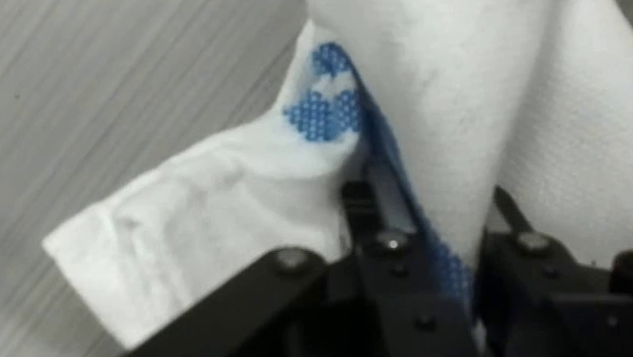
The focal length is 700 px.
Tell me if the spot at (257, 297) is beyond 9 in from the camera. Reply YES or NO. NO
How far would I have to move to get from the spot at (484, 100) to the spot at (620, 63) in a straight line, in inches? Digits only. 1.4
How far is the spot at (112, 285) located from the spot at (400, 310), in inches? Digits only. 3.7
